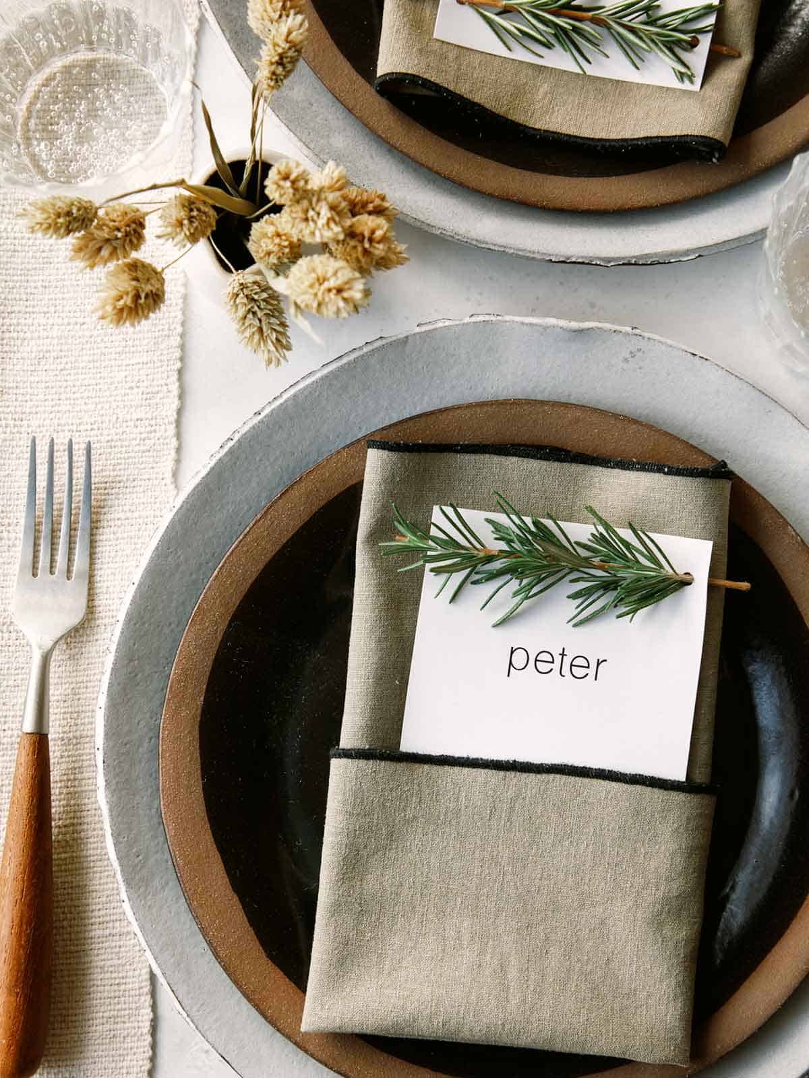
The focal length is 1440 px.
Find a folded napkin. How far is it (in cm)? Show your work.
Location: (510, 836)
Endpoints: (505, 1043), (514, 447)
Apparent span = √((514 − 505)² + (1043 − 447)²) = 596 px
Physical span ≈ 20.6 cm
Distance = focal length × physical span ÷ apparent span = 1440 × 20.6 ÷ 596 = 49.8 cm
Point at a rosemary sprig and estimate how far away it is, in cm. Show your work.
Location: (545, 563)
Endpoints: (380, 543), (745, 588)
Apparent span = √((745 − 380)² + (588 − 543)²) = 368 px
Physical span ≈ 12.8 cm
Distance = focal length × physical span ÷ apparent span = 1440 × 12.8 ÷ 368 = 50.1 cm
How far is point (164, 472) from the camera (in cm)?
57.0
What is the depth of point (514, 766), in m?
0.50
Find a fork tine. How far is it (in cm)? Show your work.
Location: (30, 514)
Endpoints: (25, 575), (34, 437)
Apparent span = √((34 − 25)² + (575 − 437)²) = 138 px
Physical span ≈ 5.3 cm
Distance = focal length × physical span ÷ apparent span = 1440 × 5.3 ÷ 138 = 55.3 cm
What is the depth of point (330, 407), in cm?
52.6
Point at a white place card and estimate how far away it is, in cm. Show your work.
Location: (558, 674)
Endpoints: (409, 680), (698, 667)
Apparent span = √((698 − 409)² + (680 − 667)²) = 289 px
Physical span ≈ 10.2 cm
Distance = focal length × physical span ÷ apparent span = 1440 × 10.2 ÷ 289 = 50.8 cm
